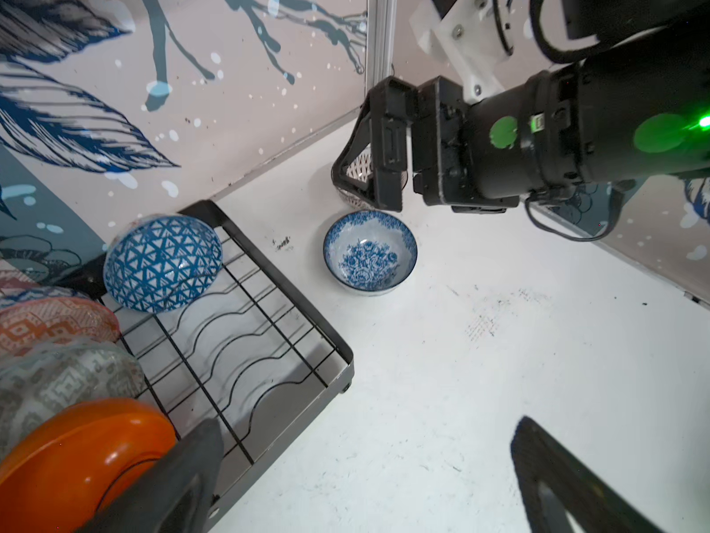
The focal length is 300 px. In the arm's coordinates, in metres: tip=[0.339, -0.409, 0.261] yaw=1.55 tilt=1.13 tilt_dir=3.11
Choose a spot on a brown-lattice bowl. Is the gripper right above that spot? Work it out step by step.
Brown-lattice bowl: pixel (358, 164)
Spot straight below the gripper: (355, 485)
Offset right in the image ≈ 0.000 m
Offset up in the image ≈ 0.167 m
Image right, in the arm's axes = (cos(yaw), sin(yaw)) = (cos(1.55), sin(1.55)) = (0.021, 1.000)
Image up, in the arm's axes = (-sin(yaw), cos(yaw)) = (-1.000, 0.021)
Move = offset right × image right + offset up × image up = 0.000 × (0.021, 1.000) + 0.167 × (-1.000, 0.021) = (-0.167, 0.004) m
Target = tip + move = (0.339, -0.409) + (-0.167, 0.004) = (0.172, -0.405) m
Distance to move = √((-0.167)² + 0.004²) = 0.167 m
Lined up (within 0.02 m)? 0.167 ≥ 0.02, so no
